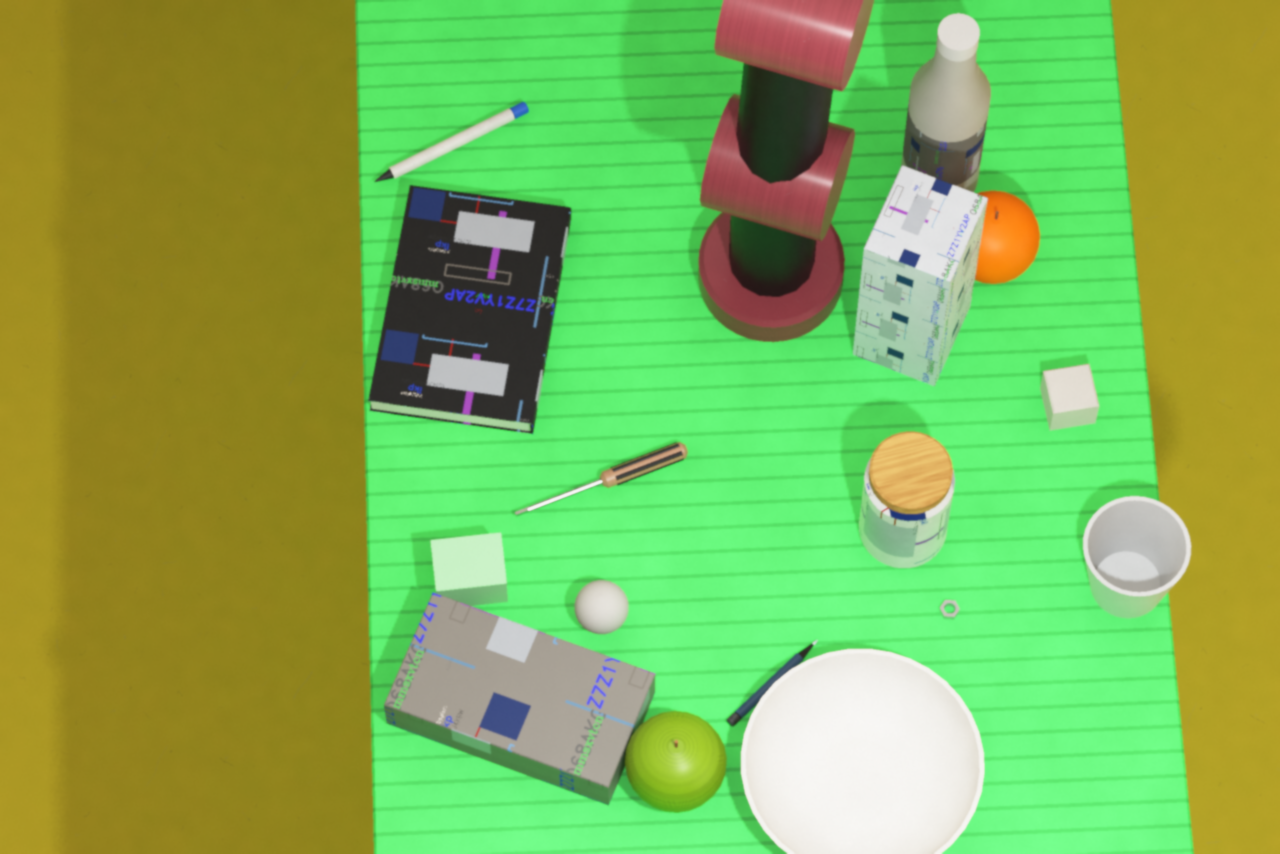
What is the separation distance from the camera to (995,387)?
3.392 meters

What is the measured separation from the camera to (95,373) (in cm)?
417.3

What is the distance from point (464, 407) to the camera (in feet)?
11.035

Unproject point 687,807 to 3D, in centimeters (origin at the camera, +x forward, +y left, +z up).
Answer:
(322.2, -3.4, -27.2)

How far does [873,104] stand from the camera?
3486 mm

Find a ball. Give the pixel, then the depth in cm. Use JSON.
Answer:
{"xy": [601, 607], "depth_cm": 328.0}

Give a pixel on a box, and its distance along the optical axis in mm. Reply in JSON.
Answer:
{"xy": [519, 698], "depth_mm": 3248}

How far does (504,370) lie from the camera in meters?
3.375

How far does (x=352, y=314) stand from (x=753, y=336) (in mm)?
875

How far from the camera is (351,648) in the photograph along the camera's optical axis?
4066mm

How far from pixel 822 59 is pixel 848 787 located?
0.550 metres

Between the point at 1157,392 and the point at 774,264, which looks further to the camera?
the point at 1157,392

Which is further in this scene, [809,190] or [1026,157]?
[1026,157]

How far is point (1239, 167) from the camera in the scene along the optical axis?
4258 mm

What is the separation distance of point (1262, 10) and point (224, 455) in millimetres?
1082

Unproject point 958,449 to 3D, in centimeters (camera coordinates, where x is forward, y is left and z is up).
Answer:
(337.2, -23.8, -1.7)

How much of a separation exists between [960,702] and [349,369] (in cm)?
109.1

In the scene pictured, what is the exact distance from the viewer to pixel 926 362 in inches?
132.24

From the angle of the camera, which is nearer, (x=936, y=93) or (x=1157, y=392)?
(x=936, y=93)
